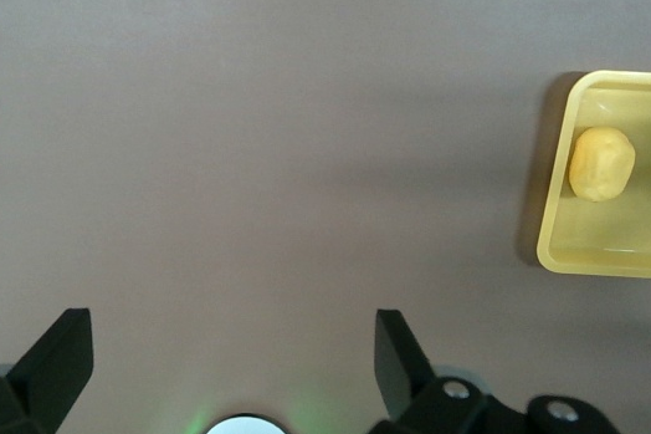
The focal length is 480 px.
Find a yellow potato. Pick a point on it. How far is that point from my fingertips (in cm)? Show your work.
Where the fingertips would meet: pixel (234, 341), depth ≈ 16.4 cm
Yellow potato: pixel (604, 154), depth ≈ 55.7 cm
Ahead = object depth − fingertip depth = 55.7 − 16.4 = 39.3 cm
Right of the fingertips ≈ 40.7 cm
Down from the fingertips ≈ -6.8 cm
Distance = √(ahead² + right² + down²) = √(39.3² + 40.7² + (-6.8)²) = 57.0 cm
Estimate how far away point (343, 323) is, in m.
0.67
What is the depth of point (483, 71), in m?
0.58
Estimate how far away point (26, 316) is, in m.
0.69
